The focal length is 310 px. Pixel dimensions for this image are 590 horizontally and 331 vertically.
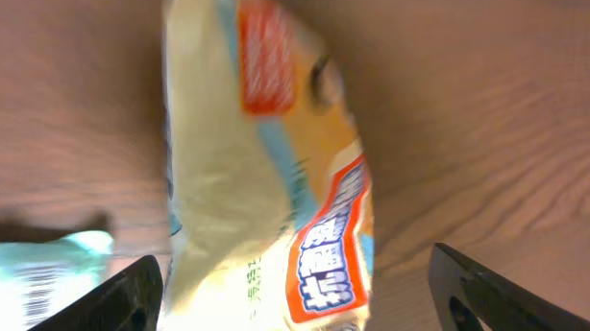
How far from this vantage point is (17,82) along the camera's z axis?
141mm

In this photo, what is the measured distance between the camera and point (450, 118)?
0.781ft

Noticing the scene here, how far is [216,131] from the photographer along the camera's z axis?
11.4 cm

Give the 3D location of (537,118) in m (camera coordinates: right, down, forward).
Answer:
(0.212, -0.041, 0.276)

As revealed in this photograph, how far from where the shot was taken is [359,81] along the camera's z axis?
20.9 cm

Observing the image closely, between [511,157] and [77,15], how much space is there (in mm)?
318

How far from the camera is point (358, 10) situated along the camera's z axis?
0.21 m

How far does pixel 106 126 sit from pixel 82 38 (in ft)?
0.14

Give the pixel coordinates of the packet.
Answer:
(270, 185)

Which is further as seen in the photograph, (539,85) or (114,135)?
(539,85)

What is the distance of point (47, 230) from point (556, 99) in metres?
0.39

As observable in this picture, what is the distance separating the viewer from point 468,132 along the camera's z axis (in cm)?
24.5

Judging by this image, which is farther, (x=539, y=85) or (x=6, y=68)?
(x=539, y=85)

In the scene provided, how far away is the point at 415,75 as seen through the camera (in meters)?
0.23

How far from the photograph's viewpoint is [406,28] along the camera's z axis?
0.22 m

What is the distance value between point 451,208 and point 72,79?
257 millimetres

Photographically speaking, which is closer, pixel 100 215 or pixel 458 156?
pixel 100 215

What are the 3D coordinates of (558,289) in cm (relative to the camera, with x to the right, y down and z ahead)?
(24.1, 11.3, 28.8)
